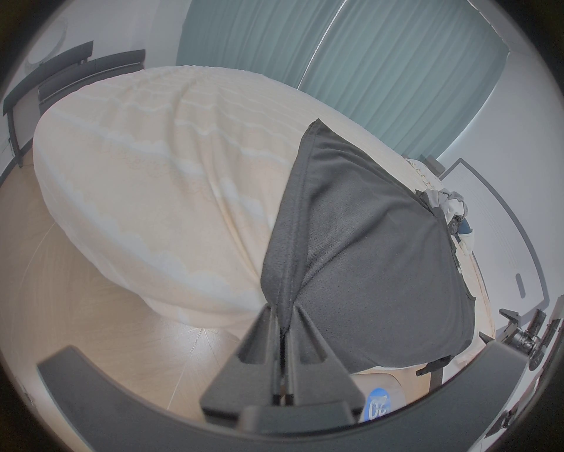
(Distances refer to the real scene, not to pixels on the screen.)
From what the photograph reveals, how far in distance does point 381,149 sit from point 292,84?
111.4cm

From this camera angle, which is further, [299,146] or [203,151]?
[299,146]

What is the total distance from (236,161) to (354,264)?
0.487 ft

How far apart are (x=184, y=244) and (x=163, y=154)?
9.3cm

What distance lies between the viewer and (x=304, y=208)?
0.438 feet

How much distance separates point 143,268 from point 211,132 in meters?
0.16

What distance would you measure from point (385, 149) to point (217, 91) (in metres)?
1.01

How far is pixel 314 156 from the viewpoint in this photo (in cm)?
20.1

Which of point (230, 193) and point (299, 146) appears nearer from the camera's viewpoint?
point (230, 193)

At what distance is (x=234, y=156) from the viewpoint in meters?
0.14

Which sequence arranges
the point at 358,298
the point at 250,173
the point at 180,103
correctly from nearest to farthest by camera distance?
the point at 358,298 < the point at 250,173 < the point at 180,103

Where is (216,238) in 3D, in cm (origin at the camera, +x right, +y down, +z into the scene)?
(-4.2, 0.8, 9.5)

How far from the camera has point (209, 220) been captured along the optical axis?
98 millimetres

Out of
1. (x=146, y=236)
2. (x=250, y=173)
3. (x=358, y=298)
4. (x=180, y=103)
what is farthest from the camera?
(x=180, y=103)

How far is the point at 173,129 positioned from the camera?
13.3cm

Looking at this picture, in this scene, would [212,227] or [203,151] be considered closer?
[212,227]

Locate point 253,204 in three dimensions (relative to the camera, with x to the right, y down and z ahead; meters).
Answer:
(-0.021, -0.017, 0.118)

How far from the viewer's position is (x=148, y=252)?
0.254ft

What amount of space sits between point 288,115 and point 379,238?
1.082 feet

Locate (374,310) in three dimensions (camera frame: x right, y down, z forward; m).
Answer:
(0.083, 0.074, 0.112)

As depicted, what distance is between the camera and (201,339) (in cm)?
35.4

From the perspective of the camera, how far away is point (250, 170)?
5.45 inches

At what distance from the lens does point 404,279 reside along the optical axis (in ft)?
0.48
